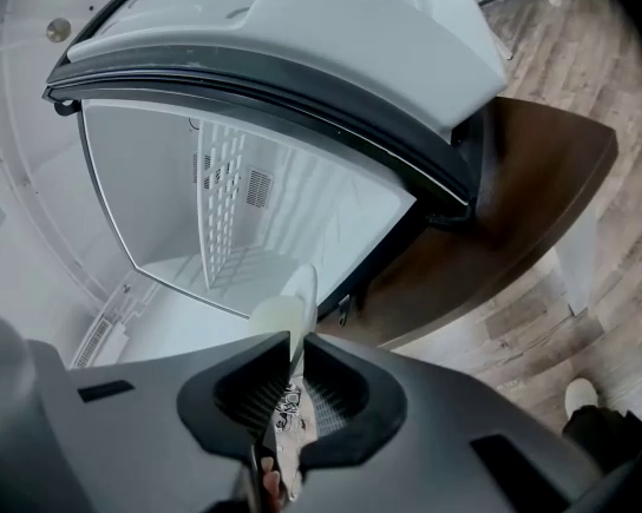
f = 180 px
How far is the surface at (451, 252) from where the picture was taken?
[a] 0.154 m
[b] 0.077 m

a

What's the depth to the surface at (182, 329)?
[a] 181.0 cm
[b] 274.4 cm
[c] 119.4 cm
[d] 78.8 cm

b

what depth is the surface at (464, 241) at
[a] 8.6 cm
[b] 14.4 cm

b

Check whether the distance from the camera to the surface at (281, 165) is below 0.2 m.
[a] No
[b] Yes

a

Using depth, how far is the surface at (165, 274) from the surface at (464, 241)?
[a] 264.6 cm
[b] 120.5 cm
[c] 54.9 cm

c

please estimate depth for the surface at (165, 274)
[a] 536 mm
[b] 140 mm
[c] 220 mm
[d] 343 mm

d

